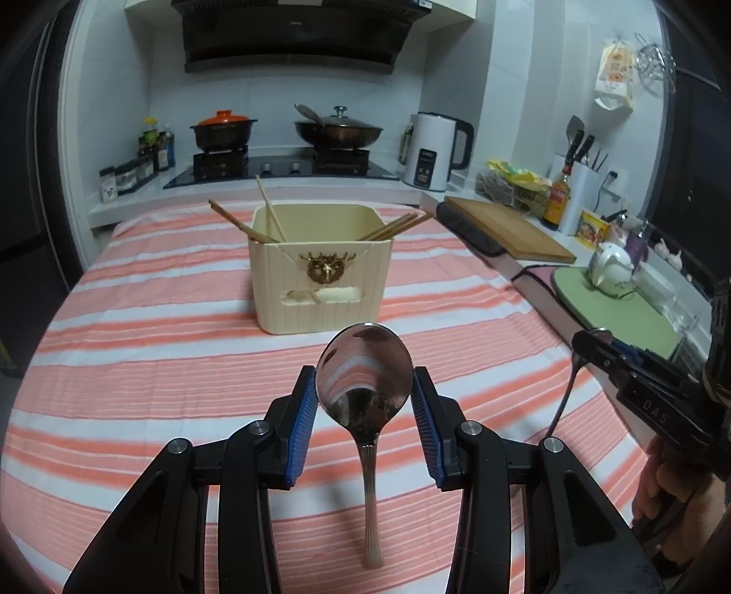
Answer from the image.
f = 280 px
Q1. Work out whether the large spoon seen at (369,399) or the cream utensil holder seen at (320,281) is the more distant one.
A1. the cream utensil holder

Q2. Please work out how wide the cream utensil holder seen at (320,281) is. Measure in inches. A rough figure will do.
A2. 6 inches

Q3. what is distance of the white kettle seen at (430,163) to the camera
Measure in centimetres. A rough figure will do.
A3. 74 centimetres

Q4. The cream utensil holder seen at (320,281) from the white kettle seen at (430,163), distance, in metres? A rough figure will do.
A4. 0.63 metres

